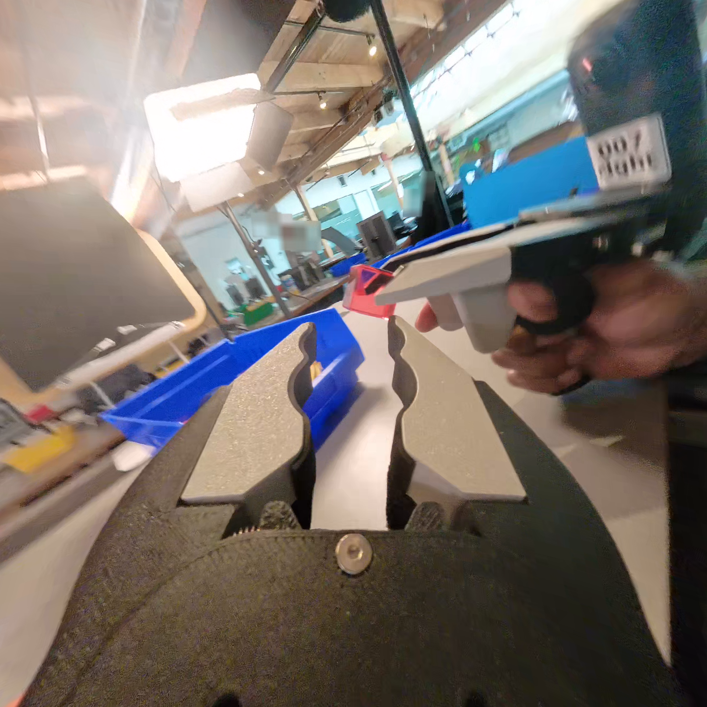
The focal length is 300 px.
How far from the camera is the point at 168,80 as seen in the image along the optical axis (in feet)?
8.692

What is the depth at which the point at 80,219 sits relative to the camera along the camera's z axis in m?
0.586

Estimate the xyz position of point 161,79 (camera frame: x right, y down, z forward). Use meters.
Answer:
(-1.459, -2.080, 2.253)

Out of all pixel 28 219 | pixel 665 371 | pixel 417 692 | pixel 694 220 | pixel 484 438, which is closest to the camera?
pixel 417 692

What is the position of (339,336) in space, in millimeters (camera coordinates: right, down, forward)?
(-18, -21, 377)

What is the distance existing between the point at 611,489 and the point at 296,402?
17.5 cm

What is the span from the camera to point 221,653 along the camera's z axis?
0.133 ft

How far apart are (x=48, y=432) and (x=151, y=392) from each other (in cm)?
272.1

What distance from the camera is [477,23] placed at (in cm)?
436.6

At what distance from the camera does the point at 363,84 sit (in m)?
4.925

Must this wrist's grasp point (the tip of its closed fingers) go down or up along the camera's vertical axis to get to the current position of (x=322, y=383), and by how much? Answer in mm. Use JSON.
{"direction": "down", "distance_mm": 49}

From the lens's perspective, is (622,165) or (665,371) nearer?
(622,165)

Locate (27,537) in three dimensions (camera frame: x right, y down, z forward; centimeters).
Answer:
(-45.0, 25.4, 40.9)

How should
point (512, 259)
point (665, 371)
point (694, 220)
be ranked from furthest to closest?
point (665, 371), point (694, 220), point (512, 259)

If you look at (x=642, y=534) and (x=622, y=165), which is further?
(x=622, y=165)

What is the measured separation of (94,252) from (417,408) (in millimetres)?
743

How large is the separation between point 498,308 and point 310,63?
19.669 ft

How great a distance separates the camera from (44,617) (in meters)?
0.252

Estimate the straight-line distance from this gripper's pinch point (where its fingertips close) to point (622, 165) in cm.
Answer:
17.3

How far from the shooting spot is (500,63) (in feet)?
15.223

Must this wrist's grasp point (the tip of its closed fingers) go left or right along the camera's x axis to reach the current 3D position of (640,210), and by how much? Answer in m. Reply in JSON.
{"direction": "right", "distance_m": 0.130}

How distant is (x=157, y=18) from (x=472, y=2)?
485.7cm

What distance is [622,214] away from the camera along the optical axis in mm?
135

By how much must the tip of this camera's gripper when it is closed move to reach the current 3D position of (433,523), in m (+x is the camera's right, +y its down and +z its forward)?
(0.015, 0.050, -0.095)

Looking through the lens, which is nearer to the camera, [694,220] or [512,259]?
[512,259]

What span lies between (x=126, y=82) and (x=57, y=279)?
2.842 metres

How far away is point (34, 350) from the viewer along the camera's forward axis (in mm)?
493
